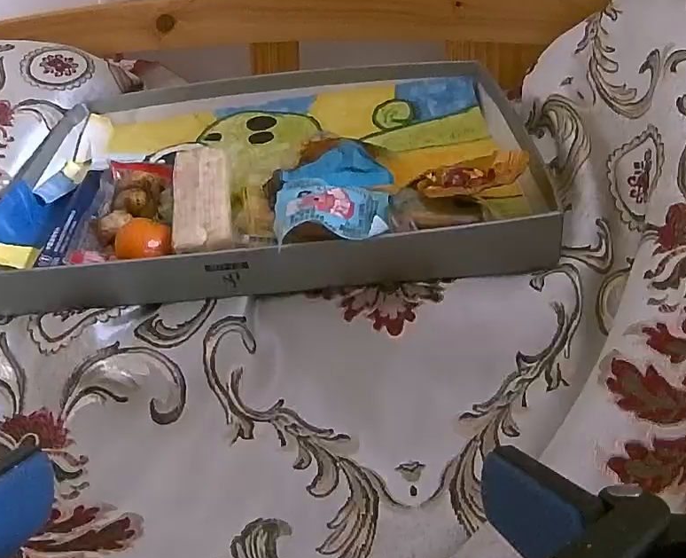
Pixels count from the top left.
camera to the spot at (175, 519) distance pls About 266 mm
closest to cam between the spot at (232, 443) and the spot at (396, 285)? The spot at (232, 443)
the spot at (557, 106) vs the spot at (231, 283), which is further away The spot at (557, 106)
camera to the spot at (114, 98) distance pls About 537 mm
